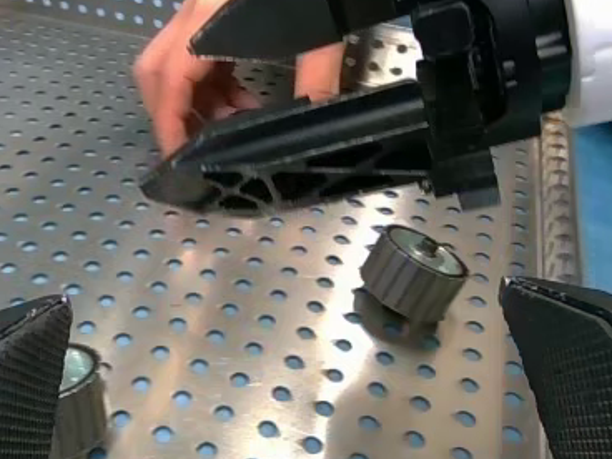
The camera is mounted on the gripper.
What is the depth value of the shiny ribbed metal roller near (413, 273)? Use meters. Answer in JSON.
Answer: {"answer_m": 0.232}
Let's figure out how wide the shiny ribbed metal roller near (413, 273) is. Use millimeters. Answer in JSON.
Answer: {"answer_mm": 34}
